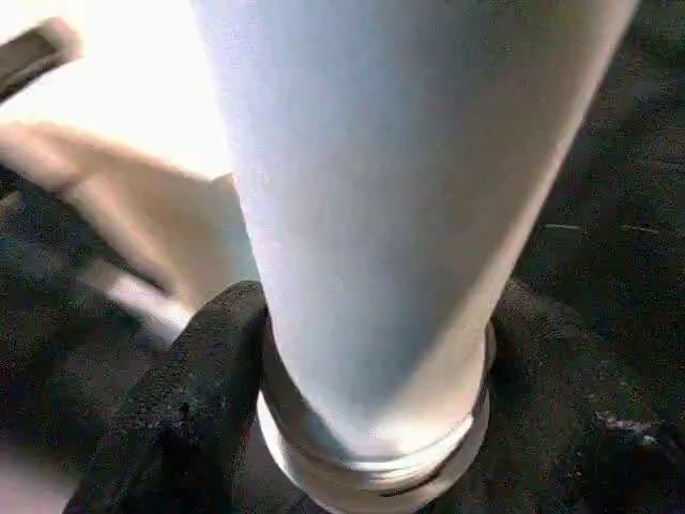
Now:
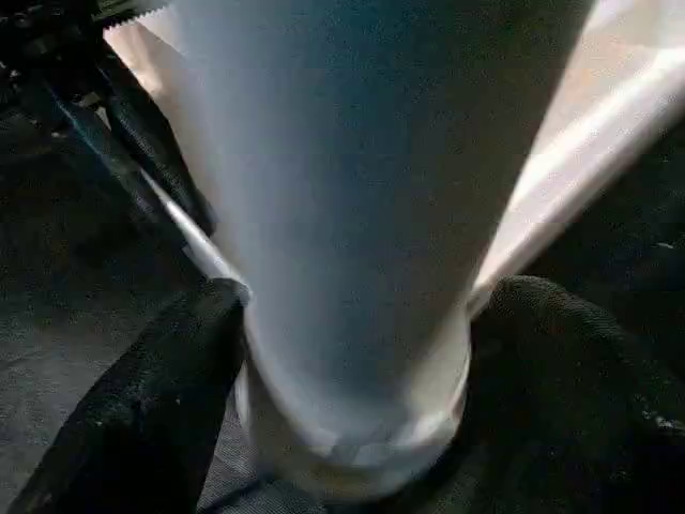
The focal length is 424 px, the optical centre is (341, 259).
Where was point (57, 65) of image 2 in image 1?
out of view
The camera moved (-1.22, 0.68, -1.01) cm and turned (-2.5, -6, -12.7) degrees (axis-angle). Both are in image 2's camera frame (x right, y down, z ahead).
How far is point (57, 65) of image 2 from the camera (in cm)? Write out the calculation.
Match in image 1: out of view, so can't triangulate
Depth ≈ 14.2 cm
